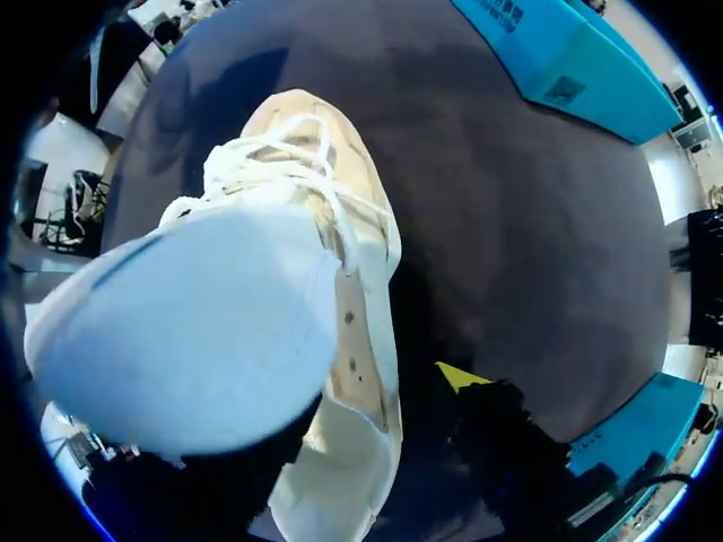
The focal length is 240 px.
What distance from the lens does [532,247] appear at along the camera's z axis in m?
0.17

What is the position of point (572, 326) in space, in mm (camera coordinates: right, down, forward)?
(187, 47, 168)

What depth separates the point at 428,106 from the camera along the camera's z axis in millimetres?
174

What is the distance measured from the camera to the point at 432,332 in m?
0.17

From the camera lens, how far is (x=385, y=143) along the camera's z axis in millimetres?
174

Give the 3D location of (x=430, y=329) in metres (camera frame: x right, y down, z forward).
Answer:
(0.040, 0.038, 0.172)

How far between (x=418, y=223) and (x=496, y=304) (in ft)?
0.29

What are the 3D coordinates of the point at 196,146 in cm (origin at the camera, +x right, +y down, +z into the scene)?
(-20.5, -14.9, 17.8)

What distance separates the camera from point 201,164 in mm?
177

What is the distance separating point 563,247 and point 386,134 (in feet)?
0.62

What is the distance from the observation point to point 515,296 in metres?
0.17

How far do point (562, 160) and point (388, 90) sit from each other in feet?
0.63

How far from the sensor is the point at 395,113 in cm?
17.4

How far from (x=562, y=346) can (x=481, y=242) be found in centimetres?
13.1

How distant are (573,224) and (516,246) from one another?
0.08 metres

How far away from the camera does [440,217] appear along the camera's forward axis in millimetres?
173

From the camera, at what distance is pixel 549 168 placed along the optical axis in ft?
0.56

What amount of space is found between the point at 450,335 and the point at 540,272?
0.322 ft
